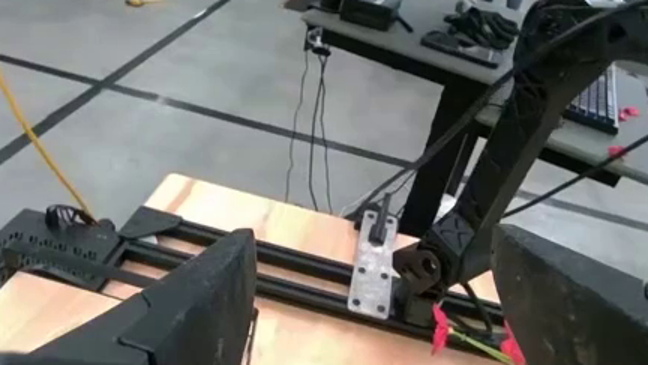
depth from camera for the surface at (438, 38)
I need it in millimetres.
1044 mm.

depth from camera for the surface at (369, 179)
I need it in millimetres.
2309 mm.

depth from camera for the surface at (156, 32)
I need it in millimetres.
3203 mm.

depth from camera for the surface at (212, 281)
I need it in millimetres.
79 mm.

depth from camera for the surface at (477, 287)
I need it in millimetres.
664 mm.

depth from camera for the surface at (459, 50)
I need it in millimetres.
1013 mm.

